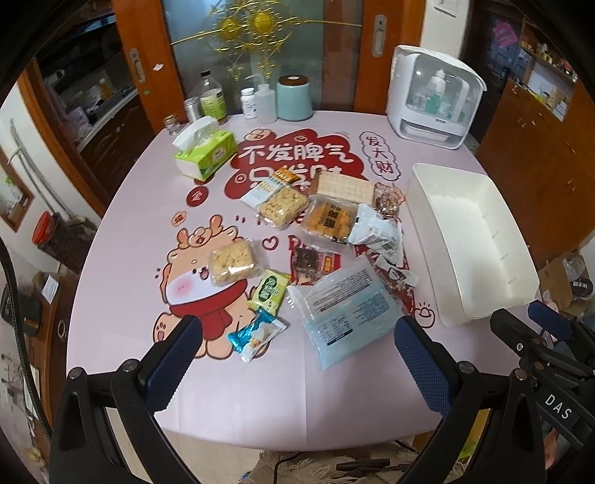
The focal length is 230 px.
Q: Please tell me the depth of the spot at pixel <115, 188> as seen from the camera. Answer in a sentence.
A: I'd estimate 115.4 cm.
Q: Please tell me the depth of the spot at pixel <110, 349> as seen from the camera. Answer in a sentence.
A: I'd estimate 30.2 cm.
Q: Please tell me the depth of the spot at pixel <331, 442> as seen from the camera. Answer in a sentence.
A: I'd estimate 24.2 cm.
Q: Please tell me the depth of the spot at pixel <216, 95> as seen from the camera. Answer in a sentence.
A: I'd estimate 55.0 cm.
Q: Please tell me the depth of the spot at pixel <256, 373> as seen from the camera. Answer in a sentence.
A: I'd estimate 29.9 cm.
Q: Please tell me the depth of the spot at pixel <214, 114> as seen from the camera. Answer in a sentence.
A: I'd estimate 60.1 cm.
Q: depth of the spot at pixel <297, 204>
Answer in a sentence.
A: The depth is 41.6 cm.
